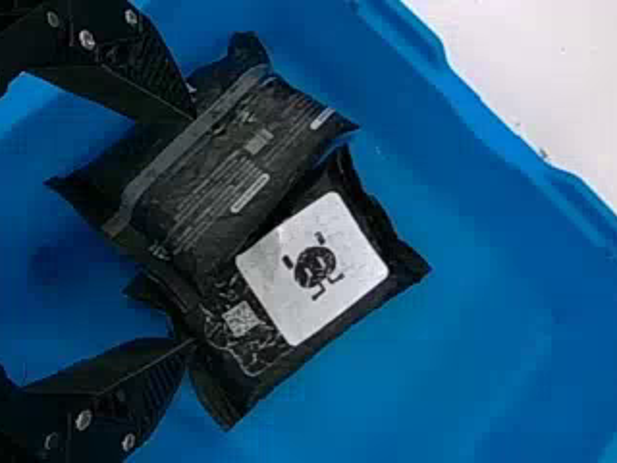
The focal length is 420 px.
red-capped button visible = N
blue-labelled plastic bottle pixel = not in frame
